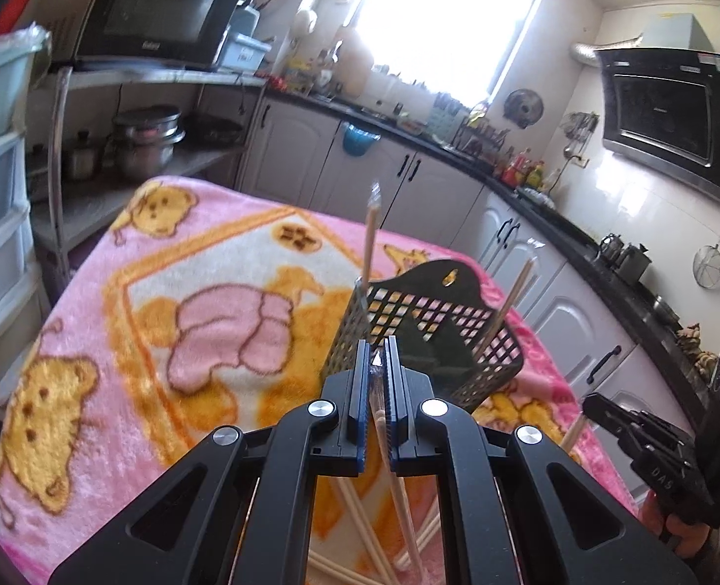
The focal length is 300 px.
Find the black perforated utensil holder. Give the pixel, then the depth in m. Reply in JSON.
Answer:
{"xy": [421, 338], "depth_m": 0.258}

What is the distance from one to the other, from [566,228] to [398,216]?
0.879m

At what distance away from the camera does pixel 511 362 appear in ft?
0.924

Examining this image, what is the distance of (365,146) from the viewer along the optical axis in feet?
4.378

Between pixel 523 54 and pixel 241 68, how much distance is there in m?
1.854

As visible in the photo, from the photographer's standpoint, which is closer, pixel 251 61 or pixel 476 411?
pixel 476 411

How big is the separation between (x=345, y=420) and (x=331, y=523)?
191 mm

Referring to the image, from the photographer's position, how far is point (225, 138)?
3.747 feet

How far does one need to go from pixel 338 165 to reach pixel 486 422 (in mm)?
1402

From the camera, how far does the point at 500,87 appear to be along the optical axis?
5.163 feet

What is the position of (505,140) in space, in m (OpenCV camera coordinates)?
(0.994, -1.036, 1.731)

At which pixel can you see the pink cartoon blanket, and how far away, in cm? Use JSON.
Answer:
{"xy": [140, 309], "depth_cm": 27.5}

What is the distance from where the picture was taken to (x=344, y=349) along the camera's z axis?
0.264m

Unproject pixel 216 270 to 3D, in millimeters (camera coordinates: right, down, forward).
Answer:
(-194, -28, 377)

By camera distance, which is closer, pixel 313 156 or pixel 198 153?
pixel 198 153

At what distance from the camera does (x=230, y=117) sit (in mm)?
1300

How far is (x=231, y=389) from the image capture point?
0.260 metres

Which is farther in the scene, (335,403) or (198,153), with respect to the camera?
(198,153)

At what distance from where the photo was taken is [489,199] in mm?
1402
